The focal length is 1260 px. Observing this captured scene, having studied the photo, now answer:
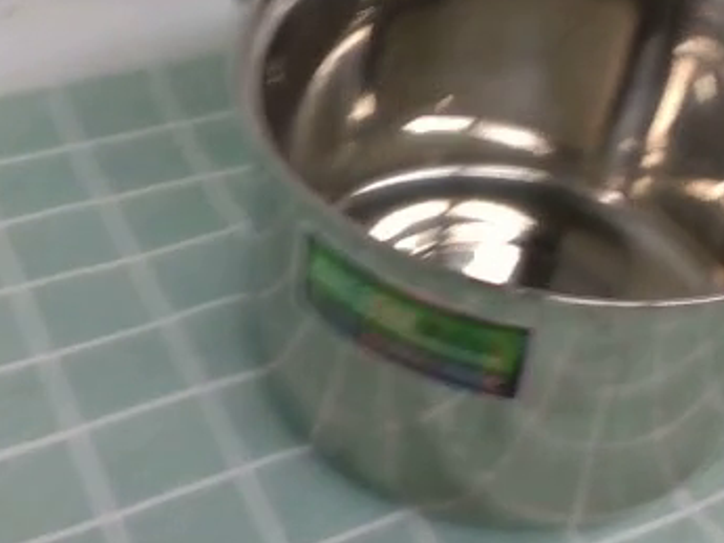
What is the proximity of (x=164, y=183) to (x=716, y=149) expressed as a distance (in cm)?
25.2

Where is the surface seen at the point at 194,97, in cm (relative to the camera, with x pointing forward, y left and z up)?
(64.8, 8.5, 8.9)

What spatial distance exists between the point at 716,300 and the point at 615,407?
5.6 centimetres

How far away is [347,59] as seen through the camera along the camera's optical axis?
532 mm

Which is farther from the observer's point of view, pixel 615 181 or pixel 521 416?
pixel 615 181

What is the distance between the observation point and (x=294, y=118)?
0.51m

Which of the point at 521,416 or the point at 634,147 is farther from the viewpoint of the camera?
the point at 634,147

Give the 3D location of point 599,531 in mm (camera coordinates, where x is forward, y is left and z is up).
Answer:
(458, -86, -95)

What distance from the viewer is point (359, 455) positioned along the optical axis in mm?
461

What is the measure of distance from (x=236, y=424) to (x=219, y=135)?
7.30 inches

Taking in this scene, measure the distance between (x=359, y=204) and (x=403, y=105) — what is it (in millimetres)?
48

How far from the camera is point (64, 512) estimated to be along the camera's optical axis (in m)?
0.46

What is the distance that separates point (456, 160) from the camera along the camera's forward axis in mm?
580

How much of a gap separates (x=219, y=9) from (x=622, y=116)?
0.22 meters

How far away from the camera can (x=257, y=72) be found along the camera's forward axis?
0.45m

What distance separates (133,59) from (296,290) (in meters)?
0.26

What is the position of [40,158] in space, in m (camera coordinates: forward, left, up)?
(0.606, 0.151, 0.054)

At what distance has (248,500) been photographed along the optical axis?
46.8 centimetres

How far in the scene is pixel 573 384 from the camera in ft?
1.29

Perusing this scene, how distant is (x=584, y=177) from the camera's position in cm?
57.4
